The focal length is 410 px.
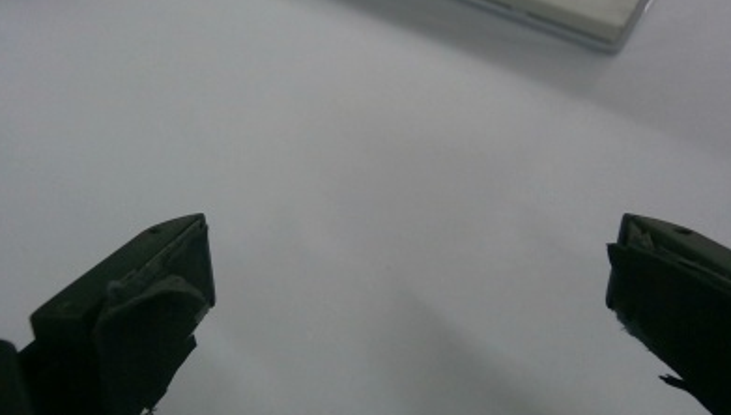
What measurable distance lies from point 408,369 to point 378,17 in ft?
0.669

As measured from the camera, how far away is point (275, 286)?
15.8 centimetres

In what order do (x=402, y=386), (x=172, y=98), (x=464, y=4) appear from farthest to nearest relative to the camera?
(x=464, y=4) > (x=172, y=98) > (x=402, y=386)

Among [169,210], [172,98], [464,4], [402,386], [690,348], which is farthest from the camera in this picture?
[464,4]

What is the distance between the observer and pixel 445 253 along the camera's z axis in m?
0.162

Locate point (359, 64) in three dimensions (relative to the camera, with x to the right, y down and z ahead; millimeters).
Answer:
(-3, -80, 226)

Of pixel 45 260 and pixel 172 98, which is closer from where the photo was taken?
pixel 45 260

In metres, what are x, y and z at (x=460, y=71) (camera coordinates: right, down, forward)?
(0.052, -0.074, 0.218)

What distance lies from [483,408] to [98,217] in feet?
0.569

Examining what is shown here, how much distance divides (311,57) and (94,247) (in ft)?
0.476

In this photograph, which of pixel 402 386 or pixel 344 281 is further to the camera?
pixel 344 281

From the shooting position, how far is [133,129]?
206 millimetres

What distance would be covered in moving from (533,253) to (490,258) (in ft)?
0.057

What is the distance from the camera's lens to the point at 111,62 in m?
0.236

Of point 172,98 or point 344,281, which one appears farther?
point 172,98

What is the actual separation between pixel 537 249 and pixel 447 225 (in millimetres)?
37

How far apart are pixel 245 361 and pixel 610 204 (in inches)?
6.23

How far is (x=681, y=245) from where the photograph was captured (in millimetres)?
72

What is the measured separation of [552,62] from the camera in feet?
0.716

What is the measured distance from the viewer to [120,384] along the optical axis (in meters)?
0.062

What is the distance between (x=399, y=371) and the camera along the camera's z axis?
140 millimetres

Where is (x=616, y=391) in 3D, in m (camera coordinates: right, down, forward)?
(0.083, 0.061, 0.132)

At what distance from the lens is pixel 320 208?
0.579 feet
